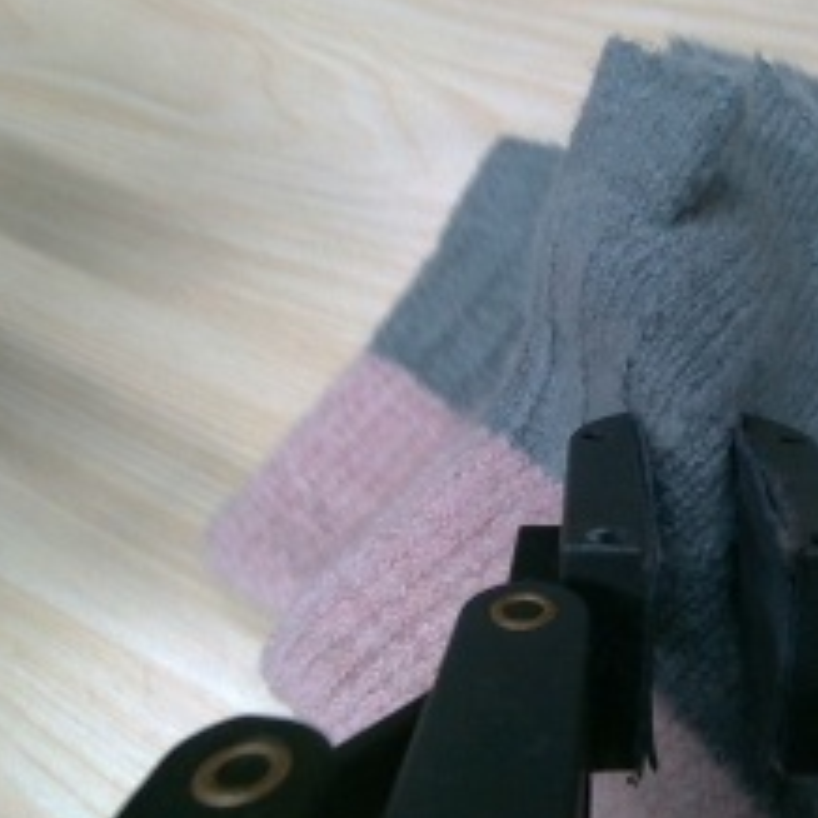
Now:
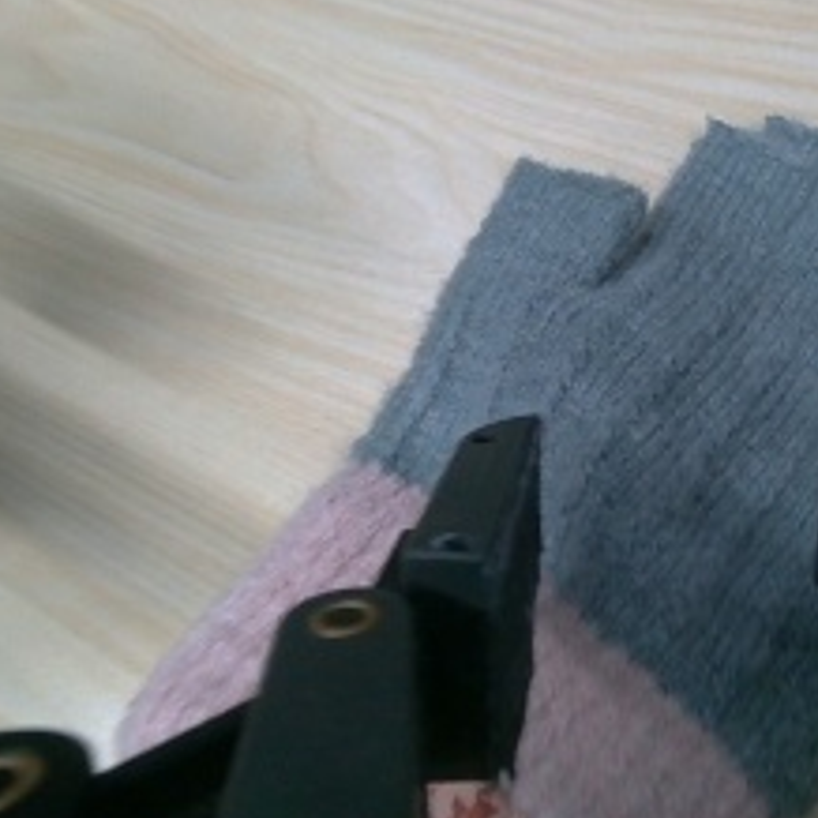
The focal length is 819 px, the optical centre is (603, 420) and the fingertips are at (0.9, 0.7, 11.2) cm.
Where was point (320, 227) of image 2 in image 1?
[279, 154]
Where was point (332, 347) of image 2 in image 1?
[298, 261]
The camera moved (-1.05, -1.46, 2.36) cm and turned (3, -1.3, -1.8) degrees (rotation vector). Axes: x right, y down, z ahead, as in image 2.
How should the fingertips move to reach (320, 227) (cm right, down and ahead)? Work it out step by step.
Same point in image 1: (279, 154)
Lens distortion: small
Without the rotation = (279, 154) rotated by (-3, 1.3, 1.8) degrees = (313, 193)
Disparity in y = 193 - 227 = -34 px
Pixels from centre = 193 - 420 = -227 px
Depth = (focal length * move down - pixels from centre * move ahead) / disparity = (819 * (-1.46) - (-227) * 2.36) / (-34) = (-1195.74 - (-535.72)) / (-34) = -660.02 / (-34) = 19.4 cm
Right of the camera = (x - centre x) * depth / focal length = (320 - 603) * 19.4 / 819 = -6.7 cm
Down from the camera = (y - centre y) * depth / focal length = (227 - 420) * 19.4 / 819 = -4.6 cm
From the fingertips = (right, down, depth) - fingertips = (-6.7, -4.6, 19.4) - (0.9, 0.7, 11.2) = (-7.6, -5.3, 8.2) cm
If I closed now, would that point be between the fingertips? no
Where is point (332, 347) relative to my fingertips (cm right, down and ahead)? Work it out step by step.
Same point in image 1: (298, 261)
Lens distortion: small
Without the rotation = (298, 261) rotated by (-3, 1.3, 1.8) degrees = (326, 297)
Disparity in y = 297 - 347 = -50 px
Pixels from centre = 297 - 420 = -123 px
Depth = (focal length * move down - pixels from centre * move ahead) / disparity = (819 * (-1.46) - (-123) * 2.36) / (-50) = (-1195.74 - (-290.28)) / (-50) = -905.46 / (-50) = 18.1 cm
Right of the camera = (x - centre x) * depth / focal length = (332 - 603) * 18.1 / 819 = -6.0 cm
Down from the camera = (y - centre y) * depth / focal length = (347 - 420) * 18.1 / 819 = -1.6 cm
From the fingertips = (right, down, depth) - fingertips = (-6.0, -1.6, 18.1) - (0.9, 0.7, 11.2) = (-6.9, -2.3, 6.9) cm
If I closed now, would that point be between the fingertips? no
